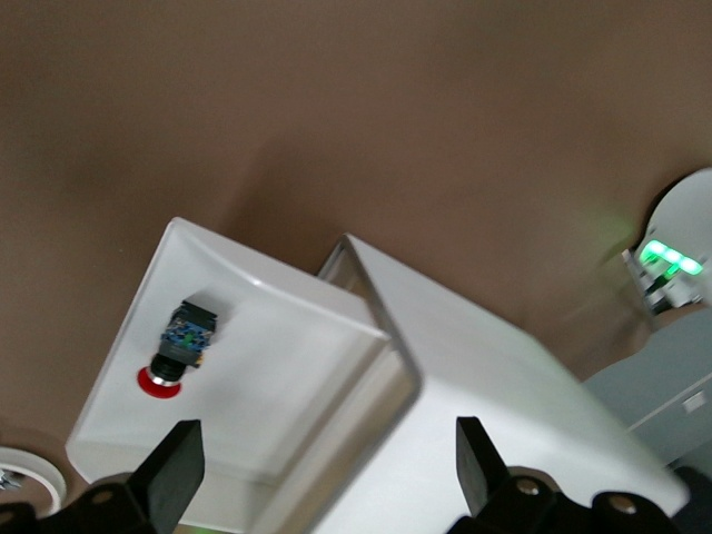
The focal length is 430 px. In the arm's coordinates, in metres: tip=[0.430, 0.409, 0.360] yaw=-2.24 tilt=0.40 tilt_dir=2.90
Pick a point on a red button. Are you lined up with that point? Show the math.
Red button: pixel (178, 344)
Spot straight below the gripper: (287, 175)
Gap right in the image ≈ -0.102 m
Gap up in the image ≈ -0.083 m
Image right, in the arm's axes = (cos(yaw), sin(yaw)) = (cos(-2.24), sin(-2.24)) = (-0.620, -0.784)
Image up, in the arm's axes = (-sin(yaw), cos(yaw)) = (0.784, -0.620)
Move = gap right × image right + gap up × image up = -0.102 × (-0.620, -0.784) + (-0.083) × (0.784, -0.620) = (-0.002, 0.131) m
Goal = tip + move = (0.430, 0.409) + (-0.002, 0.131) = (0.428, 0.540) m
Distance to move = √((-0.002)² + 0.131²) = 0.131 m
Lined up (within 0.02 m)? 0.131 ≥ 0.02, so no
